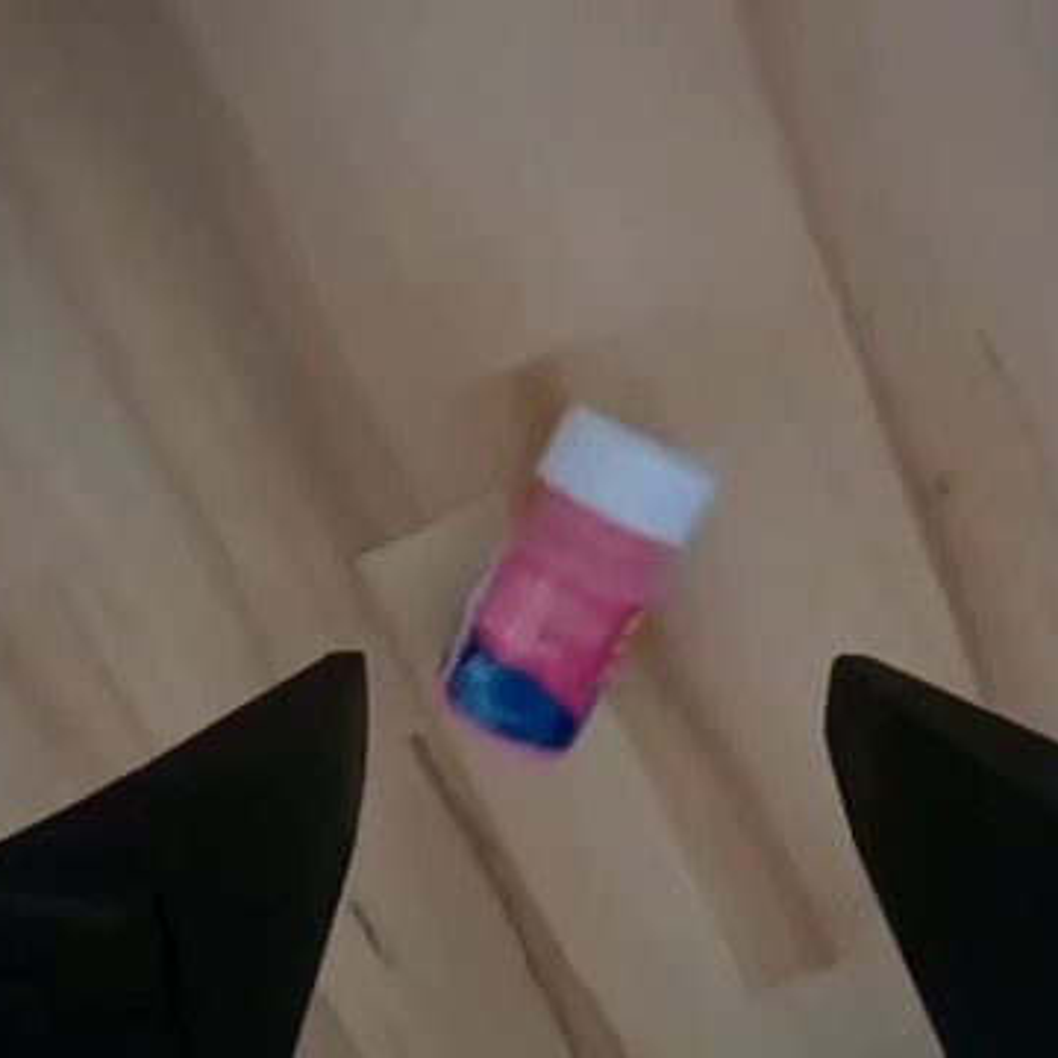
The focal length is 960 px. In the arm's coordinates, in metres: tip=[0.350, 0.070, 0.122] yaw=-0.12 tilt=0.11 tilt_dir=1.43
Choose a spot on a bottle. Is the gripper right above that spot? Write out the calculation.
Bottle: pixel (568, 586)
Going straight down, the gripper lands at: (580, 520)
Error right in the image ≈ -0.002 m
Error up in the image ≈ -0.015 m
Image right, in the arm's axes = (cos(yaw), sin(yaw)) = (cos(-0.12), sin(-0.12)) = (0.993, -0.120)
Image up, in the arm's axes = (-sin(yaw), cos(yaw)) = (0.120, 0.993)
Move = error right · image right + error up · image up = -0.002 · (0.993, -0.120) + (-0.015) · (0.120, 0.993) = (-0.004, -0.015) m
Target = tip + move = (0.350, 0.070) + (-0.004, -0.015) = (0.346, 0.055) m
Distance to move = √((-0.004)² + (-0.015)²) = 0.016 m
Lined up (within 0.02 m)? 0.016 < 0.02, so yes
